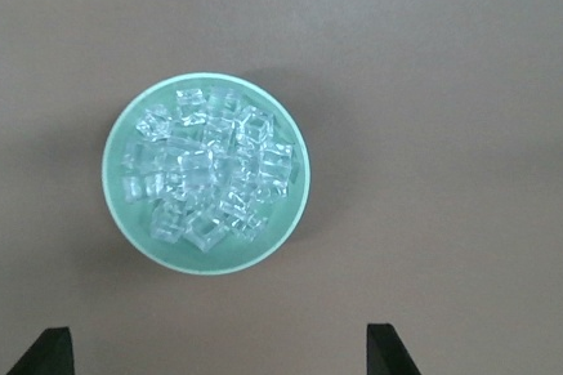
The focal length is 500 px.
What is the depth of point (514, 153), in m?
0.372
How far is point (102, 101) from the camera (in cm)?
36.8
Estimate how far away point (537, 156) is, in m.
0.372
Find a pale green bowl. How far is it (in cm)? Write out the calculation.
Location: (233, 254)
Opposite edges: (102, 173), (309, 173)
Apparent span = 309 - 102 = 207 px
Actual span ≈ 13.4 cm
Distance from the camera = focal length * actual span / apparent span = 500 * 13.4 / 207 = 32.4 cm
